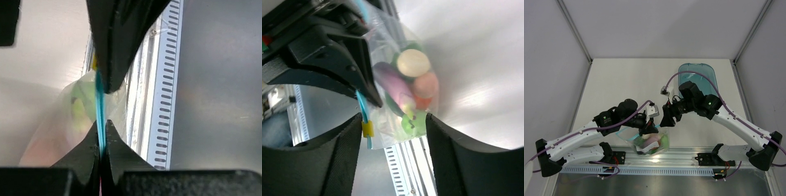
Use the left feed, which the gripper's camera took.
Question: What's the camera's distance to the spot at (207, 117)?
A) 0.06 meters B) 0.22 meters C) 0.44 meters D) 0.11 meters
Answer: C) 0.44 meters

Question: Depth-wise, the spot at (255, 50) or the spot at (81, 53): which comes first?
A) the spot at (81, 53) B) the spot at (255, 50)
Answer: A) the spot at (81, 53)

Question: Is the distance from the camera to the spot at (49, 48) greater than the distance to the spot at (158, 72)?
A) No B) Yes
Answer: A) No

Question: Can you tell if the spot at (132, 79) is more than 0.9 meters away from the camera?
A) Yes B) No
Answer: B) No

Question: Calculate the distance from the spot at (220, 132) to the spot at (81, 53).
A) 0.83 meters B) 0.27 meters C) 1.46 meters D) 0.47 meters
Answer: B) 0.27 meters

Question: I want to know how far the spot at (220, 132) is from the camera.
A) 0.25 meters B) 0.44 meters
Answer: B) 0.44 meters

